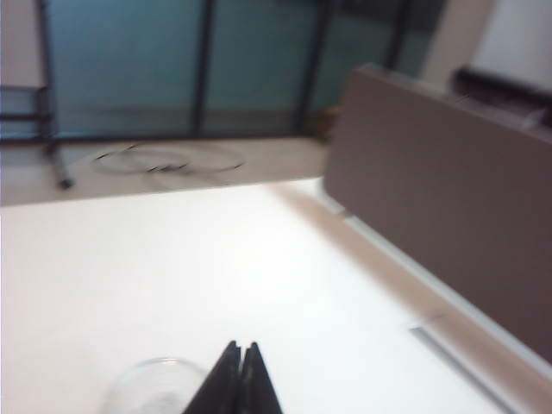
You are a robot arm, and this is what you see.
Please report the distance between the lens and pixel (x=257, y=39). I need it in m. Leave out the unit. 2.815
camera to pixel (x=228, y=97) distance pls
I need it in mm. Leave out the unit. 2967
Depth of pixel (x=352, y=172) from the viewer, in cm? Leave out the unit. 88.0
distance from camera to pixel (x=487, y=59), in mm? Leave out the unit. 1755
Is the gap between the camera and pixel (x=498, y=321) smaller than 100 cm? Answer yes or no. yes
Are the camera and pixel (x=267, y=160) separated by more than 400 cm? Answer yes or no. no
